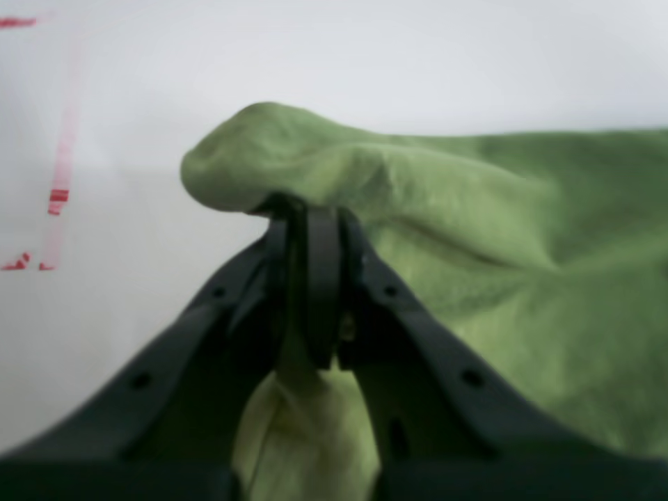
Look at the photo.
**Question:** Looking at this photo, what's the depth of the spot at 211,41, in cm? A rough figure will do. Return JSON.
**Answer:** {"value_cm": 22}

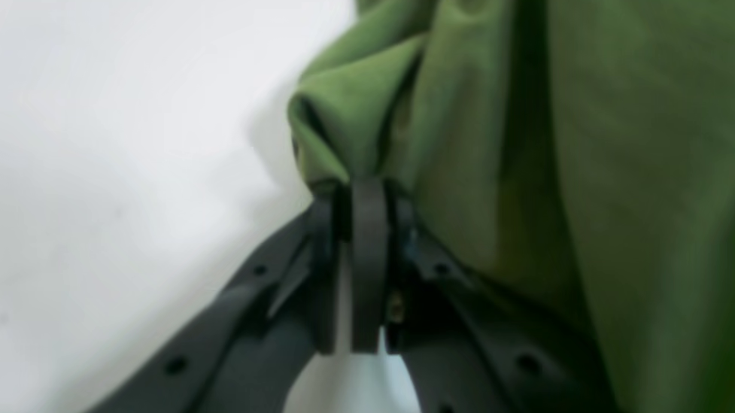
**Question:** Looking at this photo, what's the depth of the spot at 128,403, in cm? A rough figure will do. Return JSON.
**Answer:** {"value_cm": 5}

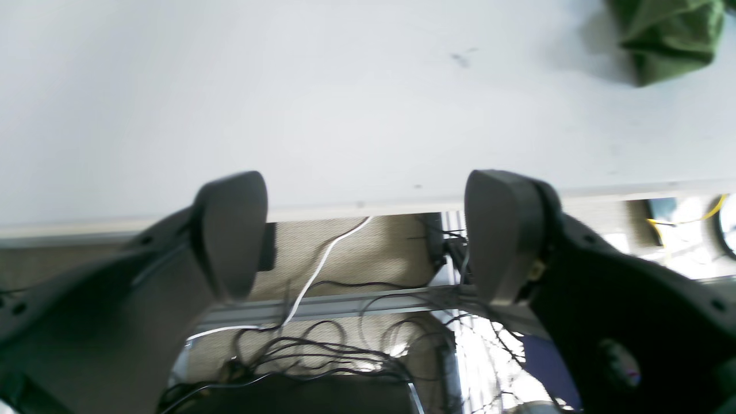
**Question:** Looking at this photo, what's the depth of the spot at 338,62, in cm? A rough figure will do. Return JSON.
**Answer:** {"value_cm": 22}

